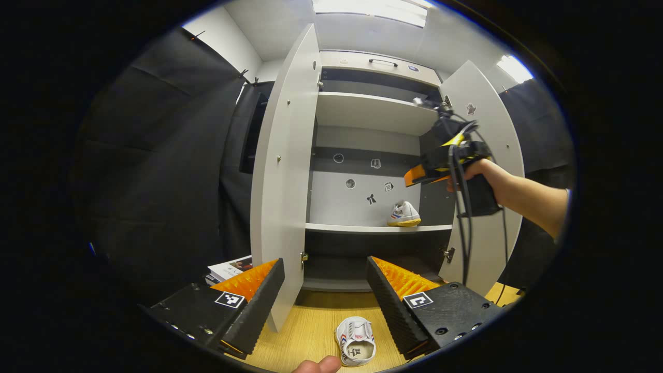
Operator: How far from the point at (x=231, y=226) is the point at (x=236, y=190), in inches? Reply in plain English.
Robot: Straight-line distance, the point at (x=236, y=190) to the point at (x=231, y=226): 9.9 inches.
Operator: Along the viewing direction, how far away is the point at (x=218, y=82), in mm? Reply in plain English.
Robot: From the viewpoint of this photo, the point at (x=218, y=82) is 609 millimeters away.
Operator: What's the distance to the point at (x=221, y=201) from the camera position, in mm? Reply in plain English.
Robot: The point at (x=221, y=201) has a depth from the camera of 810 millimeters.
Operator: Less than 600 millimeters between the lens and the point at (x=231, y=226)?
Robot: No
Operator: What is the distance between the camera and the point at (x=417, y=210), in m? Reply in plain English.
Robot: The camera sees the point at (x=417, y=210) at a depth of 0.679 meters.
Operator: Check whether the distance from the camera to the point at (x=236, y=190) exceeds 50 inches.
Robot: No
